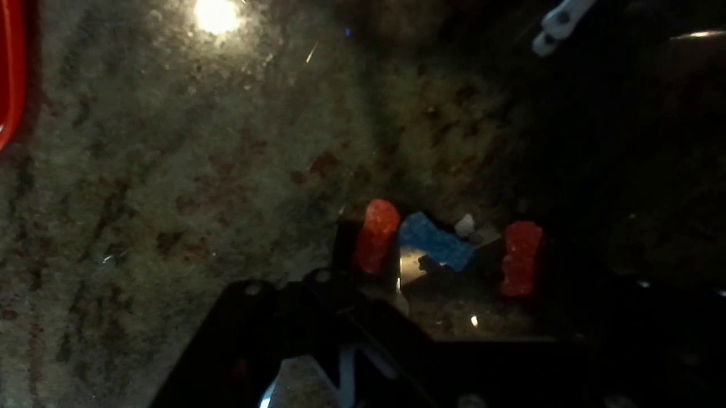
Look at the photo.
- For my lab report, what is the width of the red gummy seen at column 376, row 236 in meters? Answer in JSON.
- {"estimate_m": 0.013}
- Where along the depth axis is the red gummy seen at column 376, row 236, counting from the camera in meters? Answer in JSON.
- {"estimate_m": 0.160}
